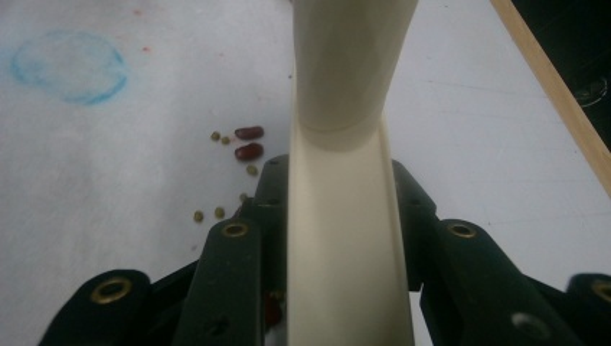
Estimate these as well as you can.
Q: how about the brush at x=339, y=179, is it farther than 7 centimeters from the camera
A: Yes
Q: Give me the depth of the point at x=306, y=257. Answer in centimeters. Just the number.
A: 7.4
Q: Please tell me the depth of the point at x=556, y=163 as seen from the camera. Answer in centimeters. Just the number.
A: 26.3
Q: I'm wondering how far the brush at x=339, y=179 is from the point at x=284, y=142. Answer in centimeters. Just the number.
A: 9.6
